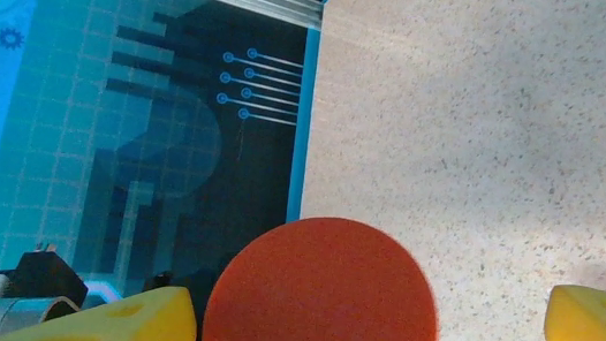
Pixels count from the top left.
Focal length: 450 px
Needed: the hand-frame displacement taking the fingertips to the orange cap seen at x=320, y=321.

left: 1.0 cm, down: 0.0 cm, back: 0.3 cm

